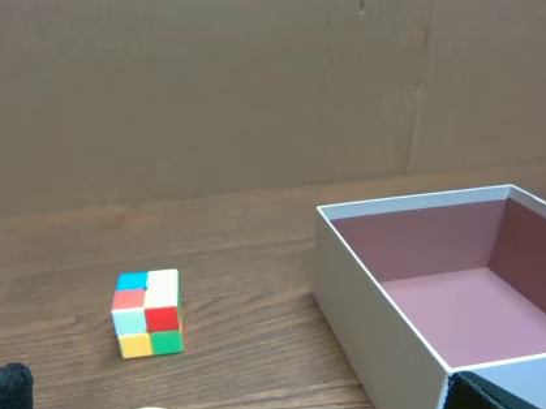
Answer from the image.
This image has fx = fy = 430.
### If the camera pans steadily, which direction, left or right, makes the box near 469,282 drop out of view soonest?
left

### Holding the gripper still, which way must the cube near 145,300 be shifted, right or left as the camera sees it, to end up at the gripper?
right

